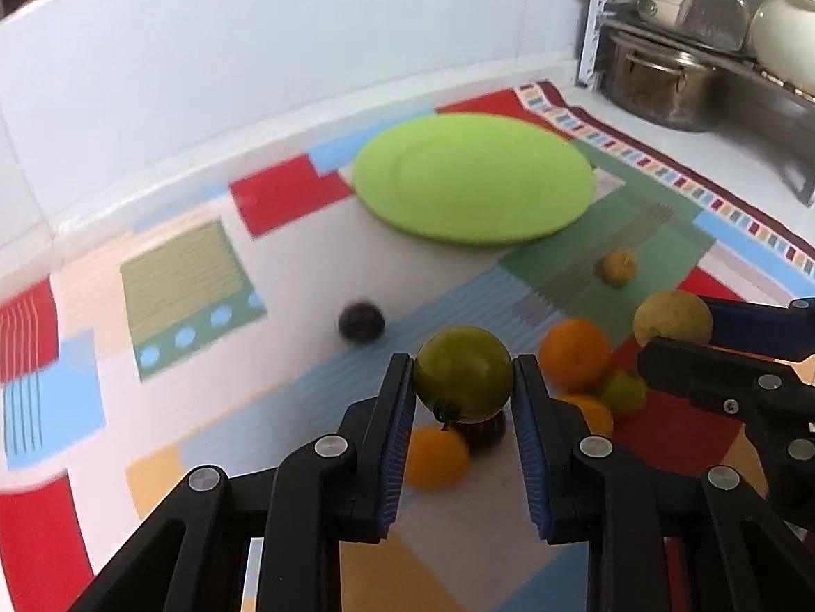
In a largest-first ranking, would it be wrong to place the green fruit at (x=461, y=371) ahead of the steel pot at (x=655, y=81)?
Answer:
Yes
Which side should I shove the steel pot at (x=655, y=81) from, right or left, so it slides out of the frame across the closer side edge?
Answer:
Left
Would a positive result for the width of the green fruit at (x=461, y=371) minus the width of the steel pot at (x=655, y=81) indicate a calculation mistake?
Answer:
Yes
